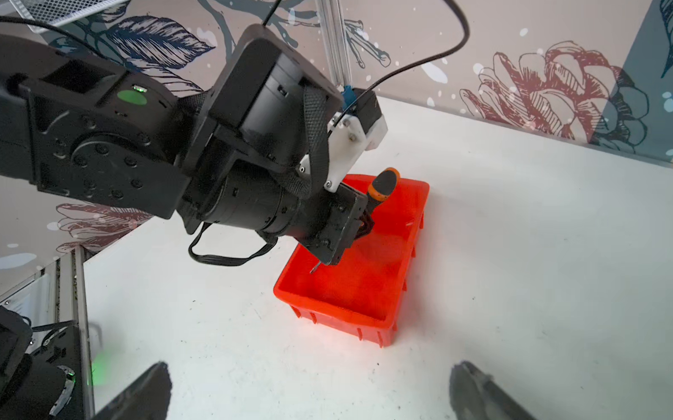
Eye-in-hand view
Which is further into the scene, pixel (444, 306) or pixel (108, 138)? pixel (444, 306)
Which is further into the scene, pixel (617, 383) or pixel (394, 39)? pixel (394, 39)
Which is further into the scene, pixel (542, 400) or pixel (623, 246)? pixel (623, 246)
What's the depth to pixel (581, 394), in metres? around 0.255 m
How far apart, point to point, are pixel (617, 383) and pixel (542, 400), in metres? around 0.060 m
